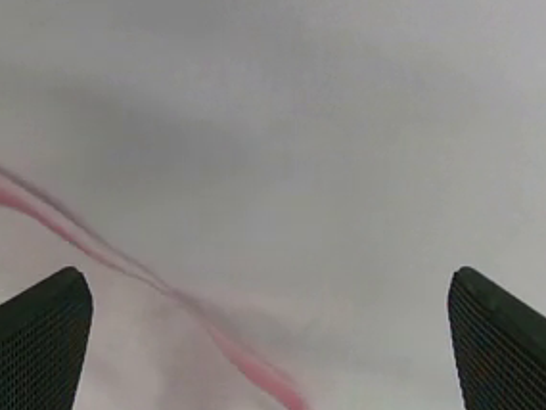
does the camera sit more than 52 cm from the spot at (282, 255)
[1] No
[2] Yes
[1] No
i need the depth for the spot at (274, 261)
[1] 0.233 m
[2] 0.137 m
[1] 0.233 m
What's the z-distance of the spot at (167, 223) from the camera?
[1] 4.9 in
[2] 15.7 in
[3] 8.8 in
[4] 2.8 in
[3] 8.8 in
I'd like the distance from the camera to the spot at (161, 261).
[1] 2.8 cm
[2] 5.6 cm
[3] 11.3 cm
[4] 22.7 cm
[4] 22.7 cm
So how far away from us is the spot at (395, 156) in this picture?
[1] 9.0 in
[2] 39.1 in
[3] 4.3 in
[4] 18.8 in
[1] 9.0 in
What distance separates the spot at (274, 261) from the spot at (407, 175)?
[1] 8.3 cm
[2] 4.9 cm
[2] 4.9 cm
